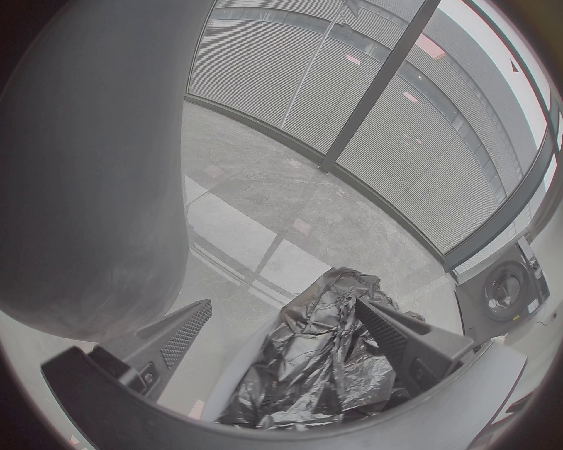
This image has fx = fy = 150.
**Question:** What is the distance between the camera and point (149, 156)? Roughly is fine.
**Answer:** 3 in

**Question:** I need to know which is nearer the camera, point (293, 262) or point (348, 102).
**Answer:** point (293, 262)

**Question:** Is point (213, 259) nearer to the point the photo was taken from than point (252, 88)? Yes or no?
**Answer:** yes

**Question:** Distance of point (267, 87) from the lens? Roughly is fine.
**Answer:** 32 in

